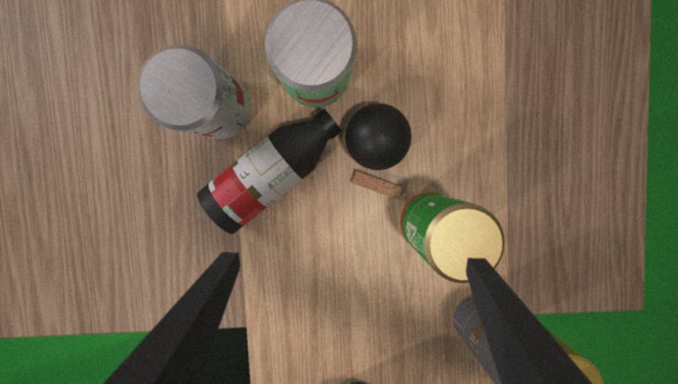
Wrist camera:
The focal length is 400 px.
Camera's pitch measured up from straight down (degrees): 5°
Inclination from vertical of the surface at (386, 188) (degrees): 90°
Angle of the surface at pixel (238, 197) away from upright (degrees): 83°
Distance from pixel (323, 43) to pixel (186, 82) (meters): 0.11 meters
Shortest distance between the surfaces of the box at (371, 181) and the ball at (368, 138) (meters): 0.01 meters
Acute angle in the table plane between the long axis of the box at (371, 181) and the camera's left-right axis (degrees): 20°
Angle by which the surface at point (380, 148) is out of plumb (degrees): 68°
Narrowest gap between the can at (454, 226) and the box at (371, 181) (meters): 0.01 meters
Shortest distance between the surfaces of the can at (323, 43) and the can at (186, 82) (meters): 0.04 meters
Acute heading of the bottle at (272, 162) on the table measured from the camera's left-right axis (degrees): 38°
